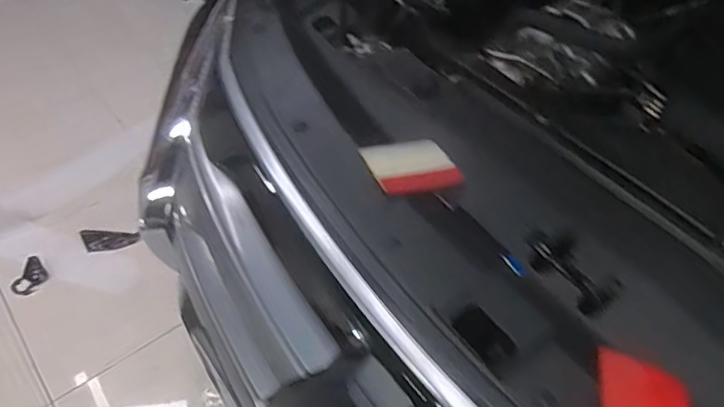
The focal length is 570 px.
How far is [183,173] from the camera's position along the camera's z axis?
0.863m

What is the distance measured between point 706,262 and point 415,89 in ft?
1.249

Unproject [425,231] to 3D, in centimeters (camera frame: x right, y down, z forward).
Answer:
(6.7, 2.9, 60.8)

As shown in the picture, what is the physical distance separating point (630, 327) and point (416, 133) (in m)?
0.311

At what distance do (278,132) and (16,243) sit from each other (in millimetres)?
1549

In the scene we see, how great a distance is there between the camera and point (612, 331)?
0.537 metres

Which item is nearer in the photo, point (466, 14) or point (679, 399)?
point (679, 399)

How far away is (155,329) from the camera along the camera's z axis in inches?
65.07

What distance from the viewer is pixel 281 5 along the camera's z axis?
2.750ft

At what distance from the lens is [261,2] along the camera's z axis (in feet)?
2.724

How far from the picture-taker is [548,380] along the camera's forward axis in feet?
1.613

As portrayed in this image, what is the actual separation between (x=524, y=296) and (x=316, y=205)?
0.785ft

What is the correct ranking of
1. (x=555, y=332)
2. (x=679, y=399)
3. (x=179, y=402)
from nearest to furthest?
(x=679, y=399) → (x=555, y=332) → (x=179, y=402)

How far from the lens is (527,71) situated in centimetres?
84.9

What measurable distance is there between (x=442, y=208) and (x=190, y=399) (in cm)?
118.0

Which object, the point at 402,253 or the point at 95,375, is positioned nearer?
the point at 402,253

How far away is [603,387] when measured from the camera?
470 mm

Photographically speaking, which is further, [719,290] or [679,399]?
[719,290]

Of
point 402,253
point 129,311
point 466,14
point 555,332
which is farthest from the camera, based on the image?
point 129,311

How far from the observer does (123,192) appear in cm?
196.1

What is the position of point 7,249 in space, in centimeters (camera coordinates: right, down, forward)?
(-112.6, 14.6, 182.4)

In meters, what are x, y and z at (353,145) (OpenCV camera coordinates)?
(-0.010, -0.067, 0.659)

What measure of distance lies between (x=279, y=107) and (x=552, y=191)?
0.319m
